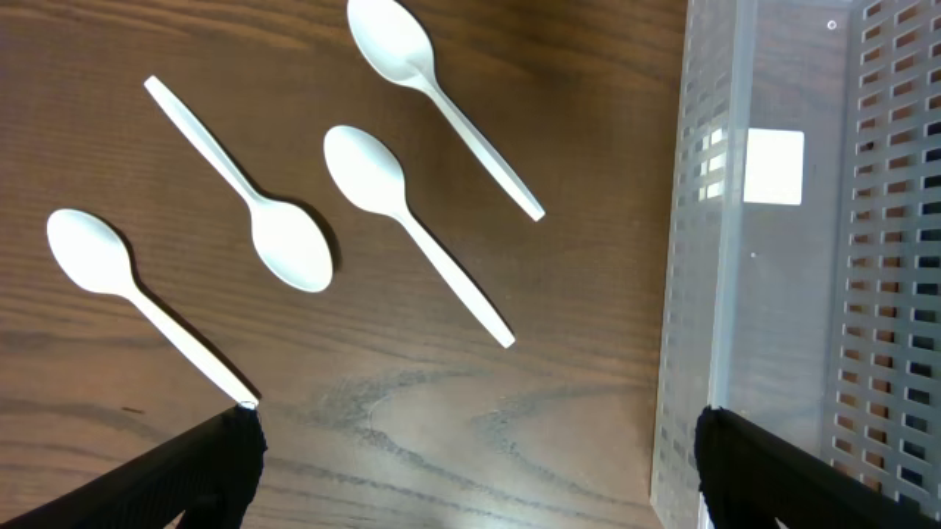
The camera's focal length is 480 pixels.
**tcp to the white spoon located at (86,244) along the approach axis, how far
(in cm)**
about 18.9 centimetres

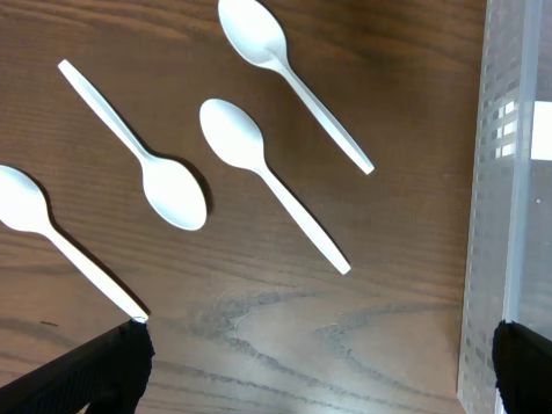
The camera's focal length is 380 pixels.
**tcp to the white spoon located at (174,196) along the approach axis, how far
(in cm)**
about 18.9 centimetres

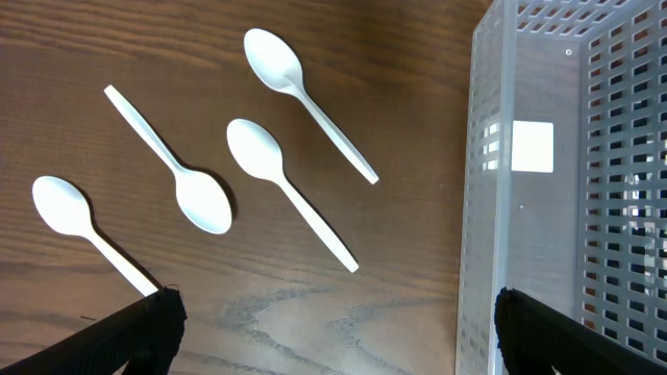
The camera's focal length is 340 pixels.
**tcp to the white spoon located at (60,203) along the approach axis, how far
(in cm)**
about 18.2 centimetres

